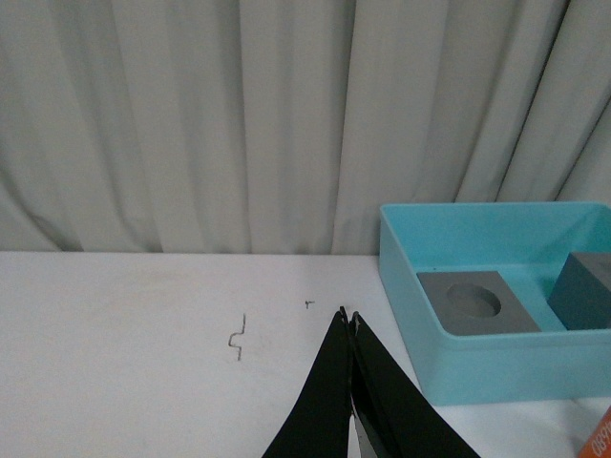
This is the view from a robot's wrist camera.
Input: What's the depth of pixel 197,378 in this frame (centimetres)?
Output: I'd say 39.1 cm.
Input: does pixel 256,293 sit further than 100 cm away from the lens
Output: No
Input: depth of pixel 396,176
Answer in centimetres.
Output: Maybe 49.8 cm.
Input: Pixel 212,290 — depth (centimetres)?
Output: That's 50.8 cm.
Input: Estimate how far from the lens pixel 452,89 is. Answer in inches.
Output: I'd say 17.8 in.
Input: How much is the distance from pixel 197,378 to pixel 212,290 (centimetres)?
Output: 13.8 cm
